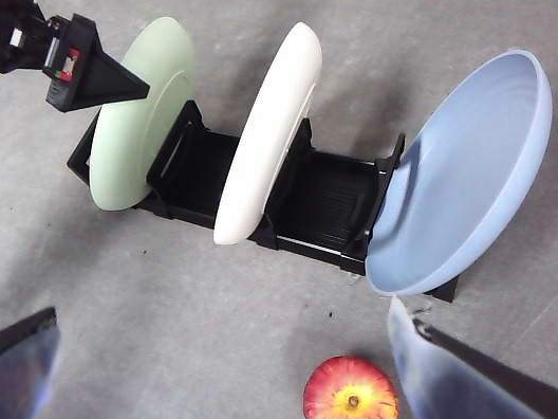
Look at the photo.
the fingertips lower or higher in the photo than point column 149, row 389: higher
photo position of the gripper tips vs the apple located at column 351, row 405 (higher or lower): higher
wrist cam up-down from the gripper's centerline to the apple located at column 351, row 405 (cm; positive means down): +17.0
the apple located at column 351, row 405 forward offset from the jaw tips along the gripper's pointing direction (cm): 15.9
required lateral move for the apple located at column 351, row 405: right
